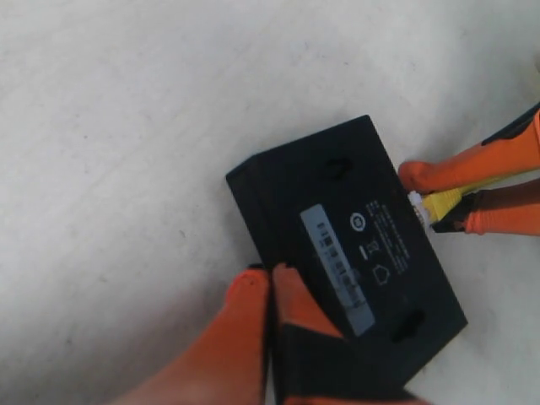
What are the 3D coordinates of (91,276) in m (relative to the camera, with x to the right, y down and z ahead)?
(-0.043, 0.023, 0.102)

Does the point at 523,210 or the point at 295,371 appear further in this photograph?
the point at 523,210

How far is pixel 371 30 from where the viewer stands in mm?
179

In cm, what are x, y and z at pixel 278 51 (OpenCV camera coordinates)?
(0.3, -4.7, 14.9)

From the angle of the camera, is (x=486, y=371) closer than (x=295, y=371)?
No

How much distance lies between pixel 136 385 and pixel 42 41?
0.090 m

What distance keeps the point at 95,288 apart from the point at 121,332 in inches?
0.49

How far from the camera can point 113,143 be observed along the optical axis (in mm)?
112

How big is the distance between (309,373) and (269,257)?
51 millimetres

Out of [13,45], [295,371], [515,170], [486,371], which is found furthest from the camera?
[486,371]

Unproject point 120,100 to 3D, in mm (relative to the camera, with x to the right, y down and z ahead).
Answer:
(-41, -23, 116)

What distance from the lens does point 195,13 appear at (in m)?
0.134

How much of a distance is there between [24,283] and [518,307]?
0.196 metres

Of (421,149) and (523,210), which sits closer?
(523,210)

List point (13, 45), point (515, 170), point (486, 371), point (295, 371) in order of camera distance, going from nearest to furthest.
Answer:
point (295, 371) < point (13, 45) < point (515, 170) < point (486, 371)

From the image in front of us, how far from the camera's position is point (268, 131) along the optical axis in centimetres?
13.7

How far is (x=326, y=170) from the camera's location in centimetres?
11.7

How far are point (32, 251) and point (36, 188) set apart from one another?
0.59 inches

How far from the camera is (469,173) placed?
14.9cm

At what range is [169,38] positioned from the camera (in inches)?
5.02

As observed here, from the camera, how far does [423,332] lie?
12.1cm

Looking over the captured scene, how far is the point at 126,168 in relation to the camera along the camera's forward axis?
11.3 centimetres

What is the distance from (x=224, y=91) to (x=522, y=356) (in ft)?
0.561
